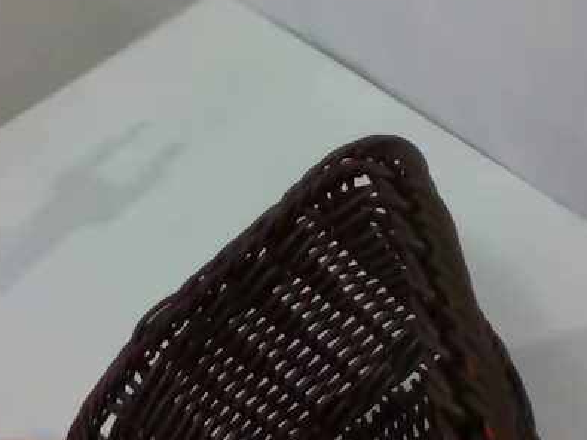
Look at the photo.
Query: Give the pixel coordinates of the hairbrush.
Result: The camera can't see the hairbrush from here.
Query: Range to the basket at (317, 422), in centimeters? No need to be exact.
Result: about 44 centimeters
